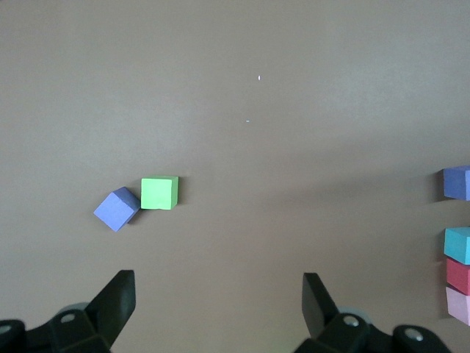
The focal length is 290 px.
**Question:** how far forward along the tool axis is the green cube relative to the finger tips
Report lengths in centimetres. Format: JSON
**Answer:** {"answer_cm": 39.7}

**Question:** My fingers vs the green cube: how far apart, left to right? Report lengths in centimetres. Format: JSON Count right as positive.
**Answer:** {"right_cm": -14.5}

